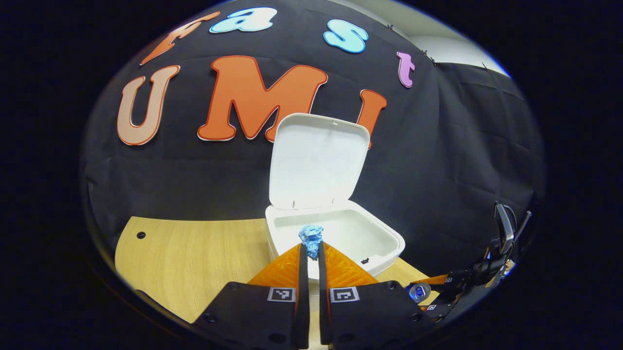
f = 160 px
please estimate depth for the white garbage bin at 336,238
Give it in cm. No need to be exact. 39 cm
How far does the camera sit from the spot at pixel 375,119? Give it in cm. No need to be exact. 61 cm
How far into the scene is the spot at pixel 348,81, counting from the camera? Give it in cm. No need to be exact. 48 cm
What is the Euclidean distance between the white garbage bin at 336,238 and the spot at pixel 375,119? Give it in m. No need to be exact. 0.58 m
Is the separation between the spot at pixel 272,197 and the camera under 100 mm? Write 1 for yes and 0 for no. 0
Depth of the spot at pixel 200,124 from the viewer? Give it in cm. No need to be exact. 35 cm
